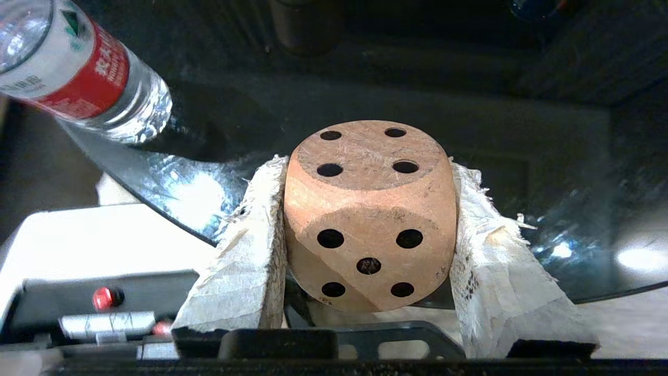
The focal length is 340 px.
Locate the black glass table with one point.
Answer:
(173,182)

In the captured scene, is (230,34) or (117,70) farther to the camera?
(230,34)

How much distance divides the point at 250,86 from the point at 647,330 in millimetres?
775

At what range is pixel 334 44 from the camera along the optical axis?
28.5 cm

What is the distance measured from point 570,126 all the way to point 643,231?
0.091 m

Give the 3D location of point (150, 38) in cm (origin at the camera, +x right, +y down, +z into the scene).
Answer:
(-16.6, -13.5, 29.8)

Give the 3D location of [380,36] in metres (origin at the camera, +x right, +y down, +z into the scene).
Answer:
(0.038, -0.130, 0.284)

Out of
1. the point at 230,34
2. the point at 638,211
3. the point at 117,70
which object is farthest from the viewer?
the point at 230,34

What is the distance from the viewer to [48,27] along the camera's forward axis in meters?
0.165

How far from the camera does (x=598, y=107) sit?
0.260 metres

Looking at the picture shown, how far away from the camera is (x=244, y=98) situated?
28.0cm

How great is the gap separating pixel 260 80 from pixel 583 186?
10.52 inches

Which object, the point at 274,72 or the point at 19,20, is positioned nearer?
the point at 19,20

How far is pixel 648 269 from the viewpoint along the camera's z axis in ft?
0.762

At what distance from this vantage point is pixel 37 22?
161mm

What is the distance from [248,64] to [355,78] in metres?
0.092

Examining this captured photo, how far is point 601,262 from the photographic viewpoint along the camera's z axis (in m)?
0.236

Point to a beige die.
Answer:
[370,209]

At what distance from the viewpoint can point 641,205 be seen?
242 millimetres
